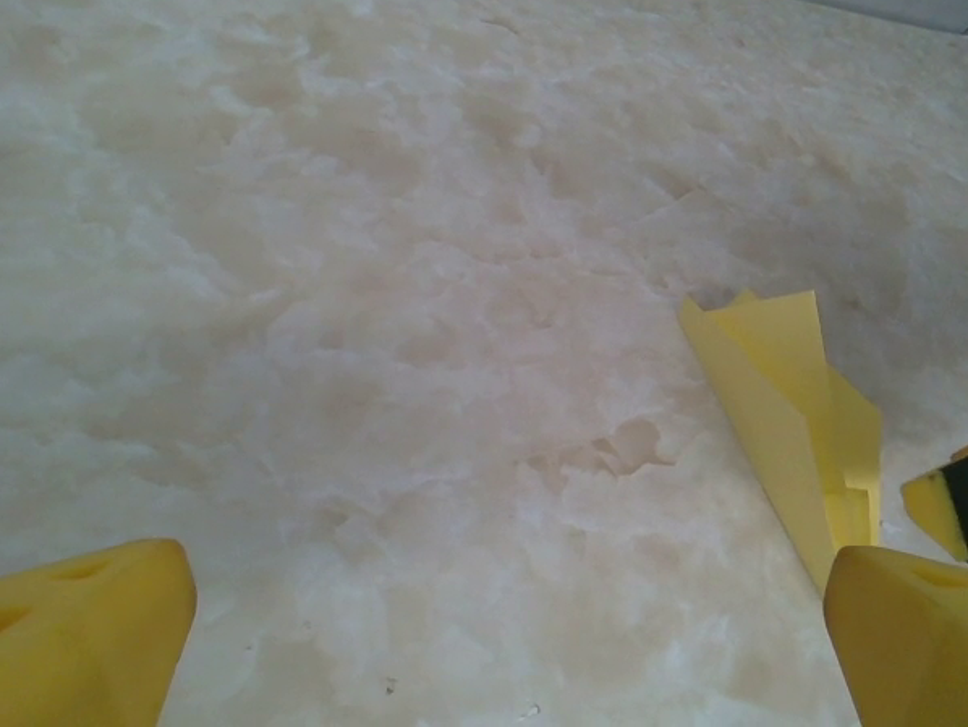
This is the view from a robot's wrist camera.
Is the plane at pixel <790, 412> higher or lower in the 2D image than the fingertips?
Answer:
higher
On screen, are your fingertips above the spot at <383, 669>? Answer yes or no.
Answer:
yes
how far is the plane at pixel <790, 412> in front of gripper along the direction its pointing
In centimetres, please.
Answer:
around 19.8 cm
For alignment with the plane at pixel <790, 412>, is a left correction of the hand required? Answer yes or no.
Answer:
no
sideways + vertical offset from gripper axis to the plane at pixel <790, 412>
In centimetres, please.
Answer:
right: 13.9 cm; down: 9.5 cm
